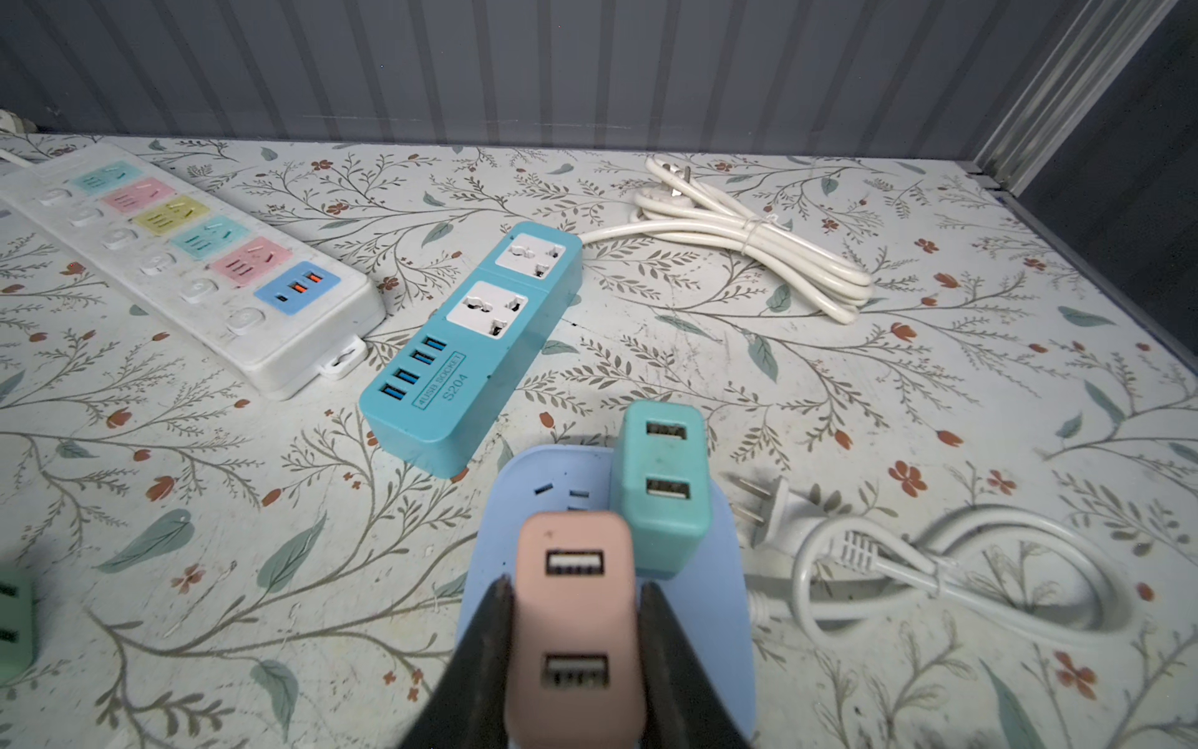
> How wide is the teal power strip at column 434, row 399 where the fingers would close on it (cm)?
5.5cm
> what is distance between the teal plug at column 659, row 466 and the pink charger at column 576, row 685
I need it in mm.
59mm
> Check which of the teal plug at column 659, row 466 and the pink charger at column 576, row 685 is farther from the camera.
the teal plug
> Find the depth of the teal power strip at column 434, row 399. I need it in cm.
19.1cm
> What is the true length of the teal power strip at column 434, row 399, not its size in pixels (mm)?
158mm
